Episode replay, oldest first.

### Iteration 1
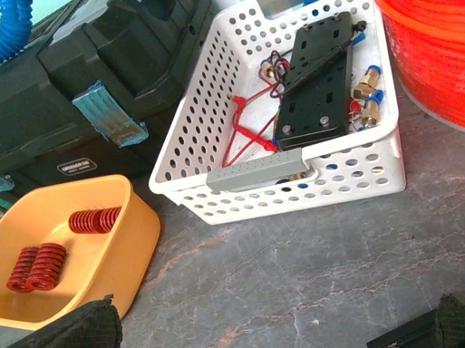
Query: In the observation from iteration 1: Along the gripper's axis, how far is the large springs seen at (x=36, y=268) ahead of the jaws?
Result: 24.8 cm

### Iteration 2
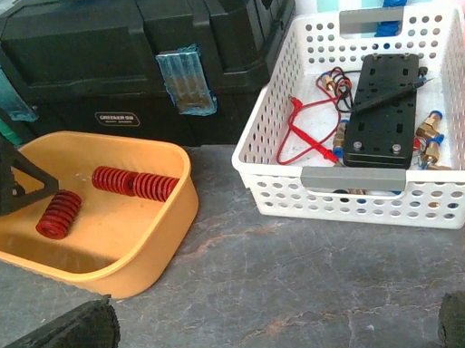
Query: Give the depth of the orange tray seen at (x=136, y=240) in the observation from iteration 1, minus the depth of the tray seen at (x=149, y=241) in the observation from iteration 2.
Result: 5.2 cm

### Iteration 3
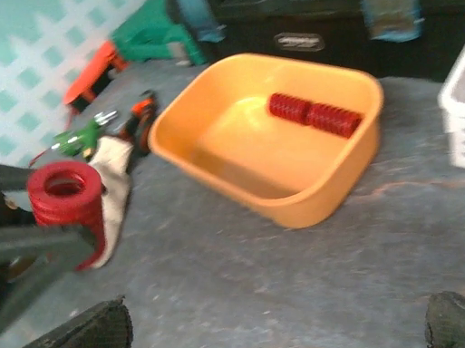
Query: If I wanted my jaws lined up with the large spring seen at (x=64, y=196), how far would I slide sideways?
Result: 9.7 cm left

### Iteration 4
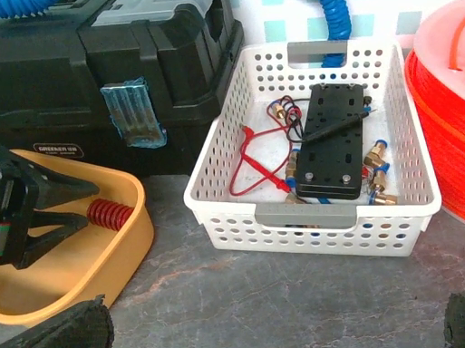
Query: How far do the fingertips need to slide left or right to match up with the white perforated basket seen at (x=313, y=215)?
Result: 3.3 cm right
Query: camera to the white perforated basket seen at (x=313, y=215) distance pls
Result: 27.1 cm
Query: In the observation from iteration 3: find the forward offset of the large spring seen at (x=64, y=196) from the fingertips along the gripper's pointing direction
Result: 7.5 cm
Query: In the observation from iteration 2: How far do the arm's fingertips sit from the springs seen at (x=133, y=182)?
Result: 35.0 cm
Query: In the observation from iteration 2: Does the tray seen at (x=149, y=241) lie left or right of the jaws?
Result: Left
